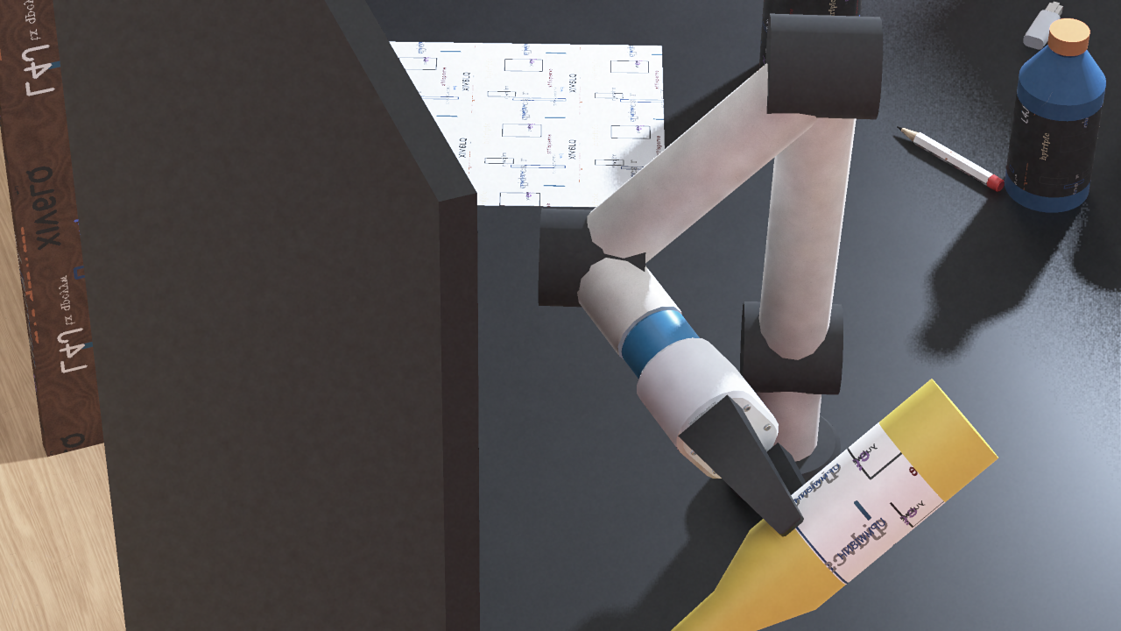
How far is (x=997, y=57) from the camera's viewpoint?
255.0 cm

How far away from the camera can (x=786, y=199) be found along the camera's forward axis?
6.358 ft

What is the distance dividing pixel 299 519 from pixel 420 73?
0.584 metres

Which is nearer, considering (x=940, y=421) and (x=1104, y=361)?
(x=940, y=421)

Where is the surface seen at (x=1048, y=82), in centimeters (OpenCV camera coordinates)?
(36.6, -17.4, 233.3)

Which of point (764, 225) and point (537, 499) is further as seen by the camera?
point (764, 225)

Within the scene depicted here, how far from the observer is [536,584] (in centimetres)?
209.6

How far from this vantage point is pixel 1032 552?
6.971 ft

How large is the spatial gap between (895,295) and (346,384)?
25.08 inches

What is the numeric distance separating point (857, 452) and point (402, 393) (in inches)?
11.13

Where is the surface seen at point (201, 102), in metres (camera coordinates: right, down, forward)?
(-0.234, -0.138, 2.027)

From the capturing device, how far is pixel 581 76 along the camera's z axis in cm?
252.3

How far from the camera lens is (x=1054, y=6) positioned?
8.483 ft

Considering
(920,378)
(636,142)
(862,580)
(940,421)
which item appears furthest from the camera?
(636,142)

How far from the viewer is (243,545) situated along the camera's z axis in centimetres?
227.3

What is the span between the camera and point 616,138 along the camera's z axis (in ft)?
8.078

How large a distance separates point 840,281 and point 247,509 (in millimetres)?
478
